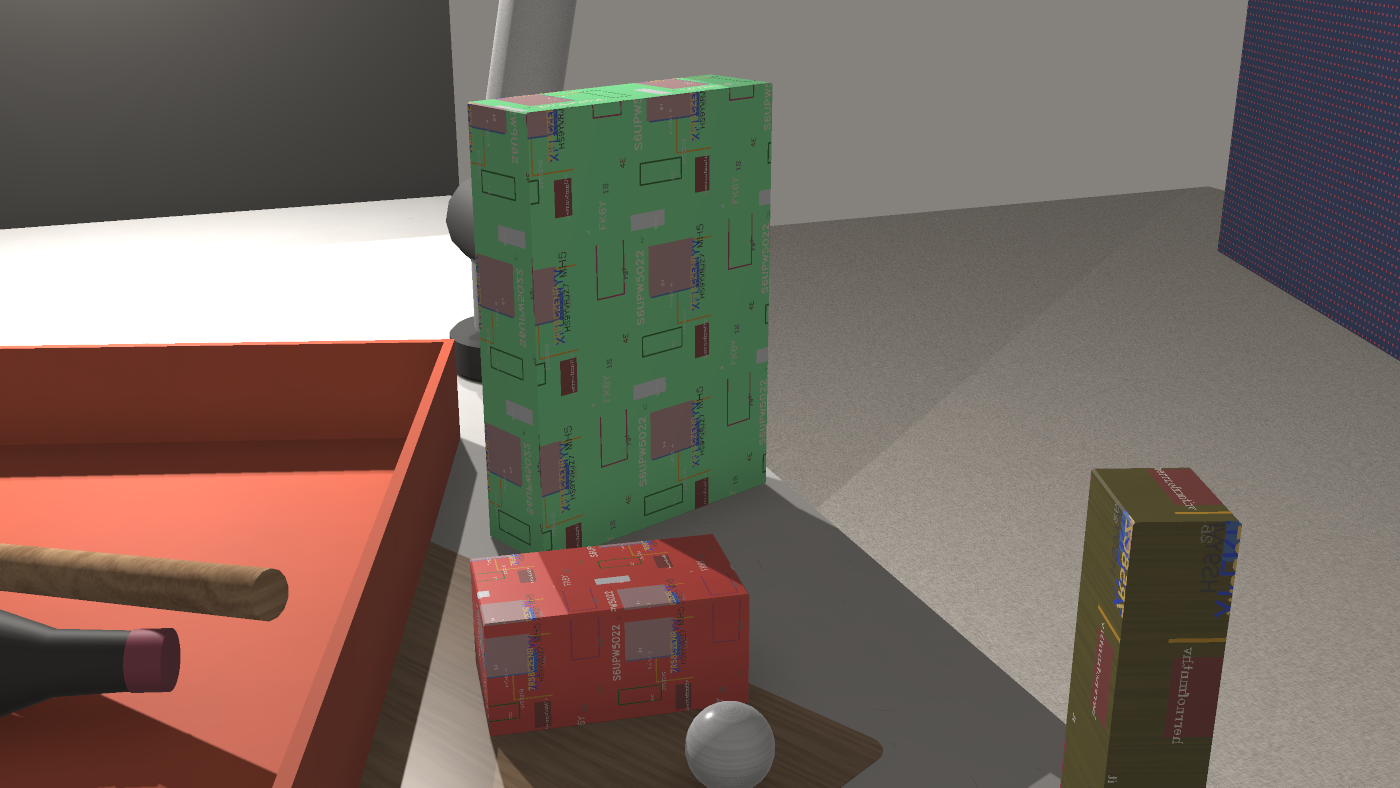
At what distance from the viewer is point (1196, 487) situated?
1.511 ft

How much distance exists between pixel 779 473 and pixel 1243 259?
8.589 ft

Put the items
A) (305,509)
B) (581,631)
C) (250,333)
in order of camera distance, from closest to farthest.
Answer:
(581,631)
(305,509)
(250,333)

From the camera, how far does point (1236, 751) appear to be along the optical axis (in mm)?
2268

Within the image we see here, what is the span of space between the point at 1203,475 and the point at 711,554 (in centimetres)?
285.0

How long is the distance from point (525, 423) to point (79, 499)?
12.78 inches

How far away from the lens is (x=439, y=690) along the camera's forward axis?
2.357ft

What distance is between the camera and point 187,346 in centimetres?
100.9

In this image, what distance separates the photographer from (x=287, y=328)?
1307 mm

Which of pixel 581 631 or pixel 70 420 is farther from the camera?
pixel 70 420

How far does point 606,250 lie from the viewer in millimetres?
823

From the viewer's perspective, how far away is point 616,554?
2.388 feet

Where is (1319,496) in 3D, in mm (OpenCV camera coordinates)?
(1385, 229, 3215)

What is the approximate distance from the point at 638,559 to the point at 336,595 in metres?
0.197

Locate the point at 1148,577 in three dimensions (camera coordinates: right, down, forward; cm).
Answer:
(13.8, 5.6, 44.1)

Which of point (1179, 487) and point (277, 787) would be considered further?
point (277, 787)

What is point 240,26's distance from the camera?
1710 mm

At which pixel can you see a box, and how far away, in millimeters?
(621, 303), 840 millimeters
